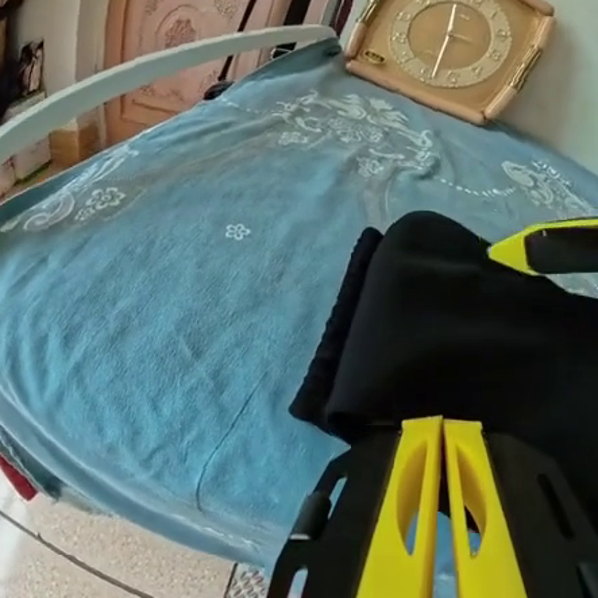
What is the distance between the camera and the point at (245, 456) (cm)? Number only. 29.1
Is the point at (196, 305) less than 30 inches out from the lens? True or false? true
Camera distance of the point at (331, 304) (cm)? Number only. 40.0
